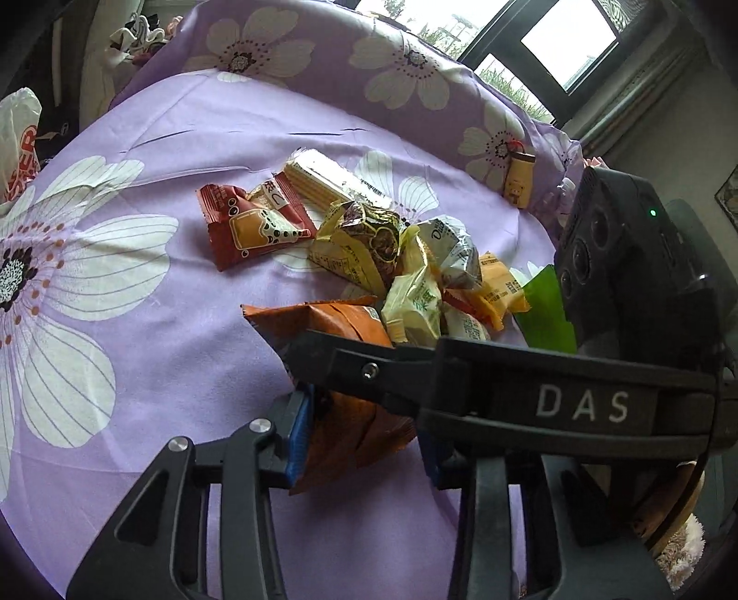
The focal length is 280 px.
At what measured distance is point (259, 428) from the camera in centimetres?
7.4

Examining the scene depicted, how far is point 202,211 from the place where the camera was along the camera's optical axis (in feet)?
0.49

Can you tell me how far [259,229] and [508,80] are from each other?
4.891 ft

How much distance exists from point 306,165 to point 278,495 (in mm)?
245

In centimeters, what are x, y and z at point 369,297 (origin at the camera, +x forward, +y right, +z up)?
(19.6, 0.0, 0.4)

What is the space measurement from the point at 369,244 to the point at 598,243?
0.430ft

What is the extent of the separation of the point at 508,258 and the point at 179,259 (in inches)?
15.16

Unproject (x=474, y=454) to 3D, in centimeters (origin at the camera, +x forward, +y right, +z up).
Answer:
(6.3, 2.7, -4.0)

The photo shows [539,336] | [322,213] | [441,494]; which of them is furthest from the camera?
[539,336]

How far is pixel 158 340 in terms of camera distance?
0.370ft

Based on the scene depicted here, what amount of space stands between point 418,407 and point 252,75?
0.55 m

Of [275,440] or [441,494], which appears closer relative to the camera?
[275,440]

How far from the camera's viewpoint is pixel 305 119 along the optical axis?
0.31m

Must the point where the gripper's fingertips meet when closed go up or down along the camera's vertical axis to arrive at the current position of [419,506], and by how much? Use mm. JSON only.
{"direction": "down", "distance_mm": 81}

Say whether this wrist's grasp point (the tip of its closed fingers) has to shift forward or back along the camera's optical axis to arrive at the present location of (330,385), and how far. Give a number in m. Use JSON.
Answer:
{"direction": "back", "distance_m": 0.044}

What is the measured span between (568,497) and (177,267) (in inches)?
7.79

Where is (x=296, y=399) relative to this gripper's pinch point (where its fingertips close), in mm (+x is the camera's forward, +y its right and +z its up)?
(-42, -24, 2)

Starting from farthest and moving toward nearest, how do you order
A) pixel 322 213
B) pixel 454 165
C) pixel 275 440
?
pixel 454 165 > pixel 322 213 > pixel 275 440

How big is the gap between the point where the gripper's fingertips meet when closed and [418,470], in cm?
7.0

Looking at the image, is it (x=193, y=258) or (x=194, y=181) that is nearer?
(x=193, y=258)

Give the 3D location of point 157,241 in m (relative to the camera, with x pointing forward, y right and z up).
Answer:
(0.136, -0.130, 0.037)

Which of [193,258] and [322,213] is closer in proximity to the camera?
[193,258]

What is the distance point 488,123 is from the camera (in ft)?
1.65

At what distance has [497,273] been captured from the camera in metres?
0.26

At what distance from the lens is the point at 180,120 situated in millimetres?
189

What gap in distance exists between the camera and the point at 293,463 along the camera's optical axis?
0.07 metres

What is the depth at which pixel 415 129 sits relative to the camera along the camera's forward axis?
18.87 inches
